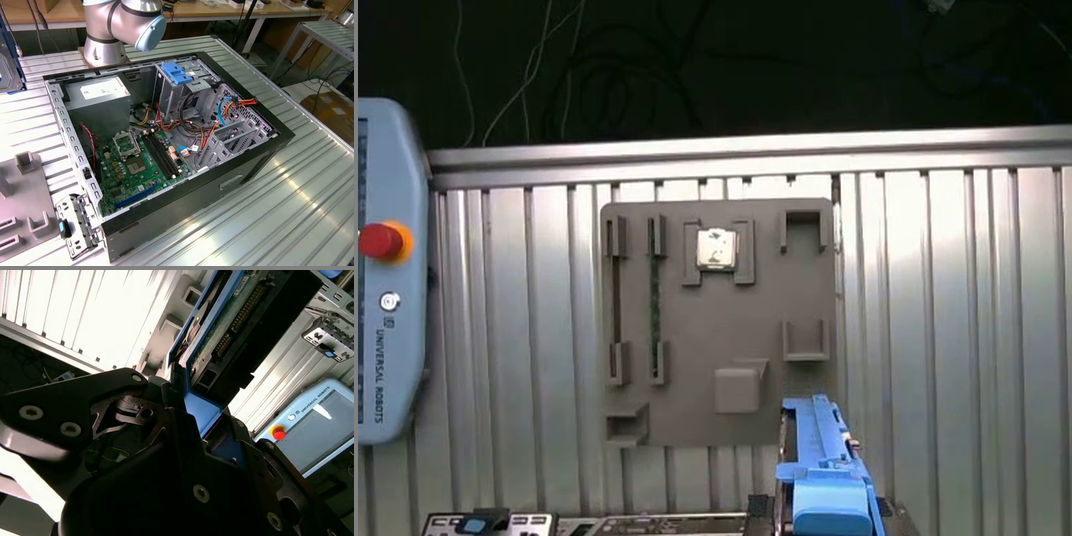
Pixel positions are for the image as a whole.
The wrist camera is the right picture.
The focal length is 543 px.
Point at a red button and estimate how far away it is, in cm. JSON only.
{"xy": [378, 242], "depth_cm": 43.5}
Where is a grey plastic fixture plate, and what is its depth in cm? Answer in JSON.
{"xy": [718, 317], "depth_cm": 47.8}
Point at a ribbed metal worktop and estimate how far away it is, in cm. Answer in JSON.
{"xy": [1036, 317], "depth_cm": 48.8}
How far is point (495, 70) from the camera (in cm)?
134.6
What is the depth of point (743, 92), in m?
1.326
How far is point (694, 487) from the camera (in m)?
0.489
